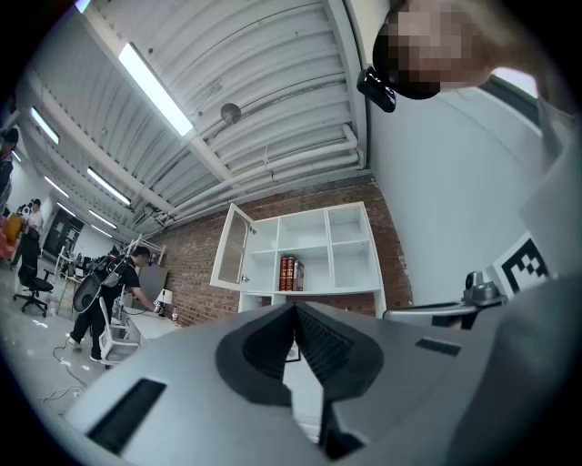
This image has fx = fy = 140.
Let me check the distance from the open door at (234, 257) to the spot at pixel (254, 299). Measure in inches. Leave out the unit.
16.7
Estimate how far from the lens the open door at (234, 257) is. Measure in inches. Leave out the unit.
38.8
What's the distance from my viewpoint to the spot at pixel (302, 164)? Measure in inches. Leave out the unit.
58.4
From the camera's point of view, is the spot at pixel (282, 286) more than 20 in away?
yep
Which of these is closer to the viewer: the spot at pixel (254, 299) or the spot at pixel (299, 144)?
spot at pixel (254, 299)
